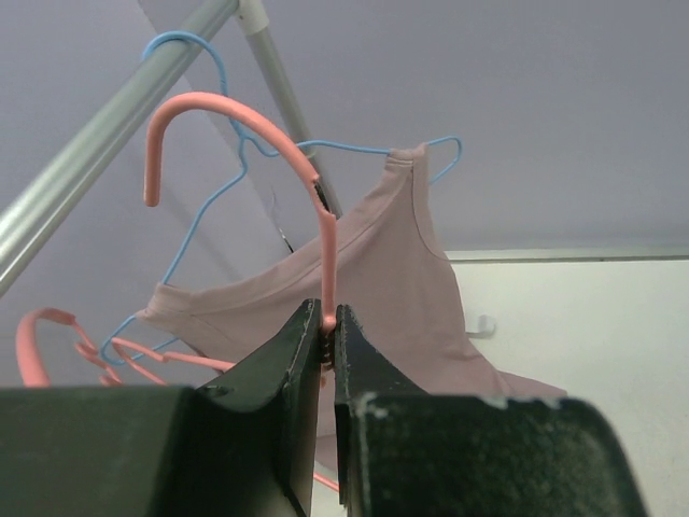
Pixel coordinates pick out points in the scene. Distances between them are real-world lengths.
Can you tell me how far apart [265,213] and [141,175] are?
0.299 metres

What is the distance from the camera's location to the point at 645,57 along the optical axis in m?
0.472

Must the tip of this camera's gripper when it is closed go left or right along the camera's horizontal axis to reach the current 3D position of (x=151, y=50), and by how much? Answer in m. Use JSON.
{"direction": "left", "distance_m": 0.107}

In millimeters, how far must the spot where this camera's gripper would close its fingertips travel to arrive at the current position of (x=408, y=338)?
436

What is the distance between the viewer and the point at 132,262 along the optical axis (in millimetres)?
495

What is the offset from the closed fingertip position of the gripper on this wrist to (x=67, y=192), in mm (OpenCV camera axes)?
(-117, -49, 36)

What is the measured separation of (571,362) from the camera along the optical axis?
23.74 inches

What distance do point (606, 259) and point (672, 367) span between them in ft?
0.649

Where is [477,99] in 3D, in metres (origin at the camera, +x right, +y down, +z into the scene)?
(0.177, -0.214, 0.552)

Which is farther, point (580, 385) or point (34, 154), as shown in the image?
point (580, 385)

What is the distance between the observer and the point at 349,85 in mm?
570

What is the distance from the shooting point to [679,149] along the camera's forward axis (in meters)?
0.553

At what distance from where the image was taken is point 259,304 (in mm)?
396

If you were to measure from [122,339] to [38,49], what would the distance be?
11.79 inches

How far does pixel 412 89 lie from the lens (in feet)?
1.829

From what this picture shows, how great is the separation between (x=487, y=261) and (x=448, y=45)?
1.259 ft

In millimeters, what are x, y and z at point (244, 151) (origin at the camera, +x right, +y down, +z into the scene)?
(-159, -183, 690)

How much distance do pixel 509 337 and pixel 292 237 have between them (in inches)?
17.61

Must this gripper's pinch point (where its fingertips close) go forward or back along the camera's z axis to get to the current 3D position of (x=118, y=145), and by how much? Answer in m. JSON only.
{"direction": "forward", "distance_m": 0.063}

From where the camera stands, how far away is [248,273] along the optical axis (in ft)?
2.404

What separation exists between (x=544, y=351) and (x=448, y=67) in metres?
0.422

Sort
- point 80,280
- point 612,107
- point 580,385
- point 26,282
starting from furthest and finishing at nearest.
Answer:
point 580,385 → point 612,107 → point 80,280 → point 26,282

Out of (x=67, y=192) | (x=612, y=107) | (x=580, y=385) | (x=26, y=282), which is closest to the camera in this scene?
(x=67, y=192)

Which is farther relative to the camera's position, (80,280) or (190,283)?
(190,283)

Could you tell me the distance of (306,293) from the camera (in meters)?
0.415

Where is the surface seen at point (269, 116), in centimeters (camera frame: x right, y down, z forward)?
(-10.9, -22.1, 63.6)

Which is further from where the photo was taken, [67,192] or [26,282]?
[26,282]
